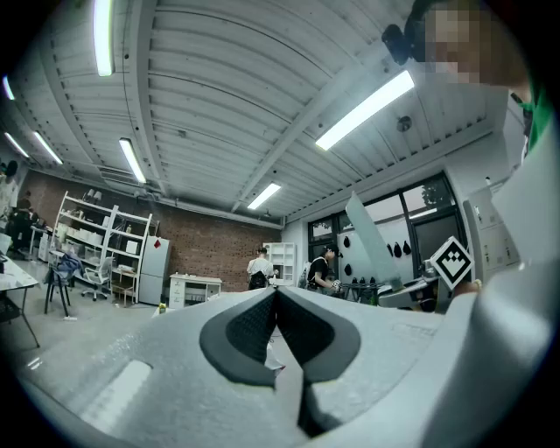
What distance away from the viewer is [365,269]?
8.128ft

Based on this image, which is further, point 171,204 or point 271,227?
point 271,227

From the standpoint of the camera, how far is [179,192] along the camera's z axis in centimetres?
321.4

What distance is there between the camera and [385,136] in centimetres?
142.8

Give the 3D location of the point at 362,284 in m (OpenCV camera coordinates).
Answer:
(1.681, 1.250, 2.236)

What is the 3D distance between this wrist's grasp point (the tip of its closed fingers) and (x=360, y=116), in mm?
1640

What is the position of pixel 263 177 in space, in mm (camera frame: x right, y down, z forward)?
(-295, -924, 2624)

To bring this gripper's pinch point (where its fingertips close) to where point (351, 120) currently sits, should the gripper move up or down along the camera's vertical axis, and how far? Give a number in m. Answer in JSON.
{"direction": "up", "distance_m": 1.092}

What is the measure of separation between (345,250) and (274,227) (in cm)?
237.1

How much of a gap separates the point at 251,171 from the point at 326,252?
198.6cm

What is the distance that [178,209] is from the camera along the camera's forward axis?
3.283m

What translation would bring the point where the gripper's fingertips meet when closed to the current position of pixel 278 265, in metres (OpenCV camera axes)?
(0.006, 1.266, 3.795)

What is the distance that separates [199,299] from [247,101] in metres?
4.246

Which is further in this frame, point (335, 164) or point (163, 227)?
point (163, 227)

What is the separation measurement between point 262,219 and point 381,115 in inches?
166.93

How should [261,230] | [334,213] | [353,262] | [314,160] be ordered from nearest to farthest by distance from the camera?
[314,160], [353,262], [334,213], [261,230]

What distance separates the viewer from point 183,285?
2.501 m

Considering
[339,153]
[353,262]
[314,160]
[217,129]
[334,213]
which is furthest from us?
[334,213]

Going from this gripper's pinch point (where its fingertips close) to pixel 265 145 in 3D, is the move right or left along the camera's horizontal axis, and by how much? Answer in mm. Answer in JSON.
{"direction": "left", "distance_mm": 202}

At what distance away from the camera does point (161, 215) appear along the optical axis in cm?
297.7

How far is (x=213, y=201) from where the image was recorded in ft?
12.208

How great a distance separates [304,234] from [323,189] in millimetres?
1578

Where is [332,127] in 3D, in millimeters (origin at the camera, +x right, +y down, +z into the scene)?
(577, -1002, 1164)

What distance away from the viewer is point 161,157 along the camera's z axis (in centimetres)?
191.5

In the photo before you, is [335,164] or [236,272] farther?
[236,272]

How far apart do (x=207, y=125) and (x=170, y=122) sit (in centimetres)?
59.8

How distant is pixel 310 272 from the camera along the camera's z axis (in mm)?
1772
